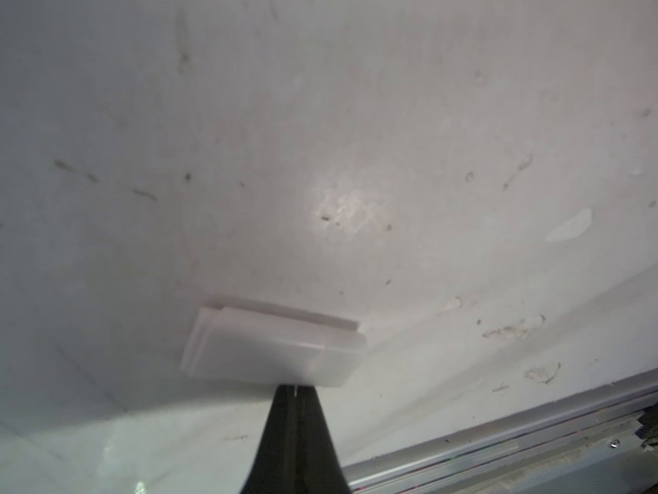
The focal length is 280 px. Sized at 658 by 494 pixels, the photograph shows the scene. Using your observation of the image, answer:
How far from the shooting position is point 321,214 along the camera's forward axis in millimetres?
67

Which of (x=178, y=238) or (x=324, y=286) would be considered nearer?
(x=178, y=238)

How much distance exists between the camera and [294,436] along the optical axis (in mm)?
71

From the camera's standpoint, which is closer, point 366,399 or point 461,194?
point 461,194

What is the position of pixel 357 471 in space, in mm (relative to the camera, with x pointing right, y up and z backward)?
(16, -131, -176)

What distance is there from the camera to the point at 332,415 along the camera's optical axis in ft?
0.38

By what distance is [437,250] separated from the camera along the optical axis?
0.281ft

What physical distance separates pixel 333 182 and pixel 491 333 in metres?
0.10

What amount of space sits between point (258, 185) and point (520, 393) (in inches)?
7.31

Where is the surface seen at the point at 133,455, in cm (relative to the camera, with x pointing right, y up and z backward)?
(-6.8, -6.8, -9.0)

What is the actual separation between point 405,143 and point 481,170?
0.97 inches

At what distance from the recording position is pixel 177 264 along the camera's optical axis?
6.1cm

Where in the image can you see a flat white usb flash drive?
[274,348]

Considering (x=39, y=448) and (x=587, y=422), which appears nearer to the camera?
(x=39, y=448)

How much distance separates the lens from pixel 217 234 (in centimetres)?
6.0

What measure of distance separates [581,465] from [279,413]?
0.37 meters

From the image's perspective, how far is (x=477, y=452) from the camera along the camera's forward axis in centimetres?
21.5

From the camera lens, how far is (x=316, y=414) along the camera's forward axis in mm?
80
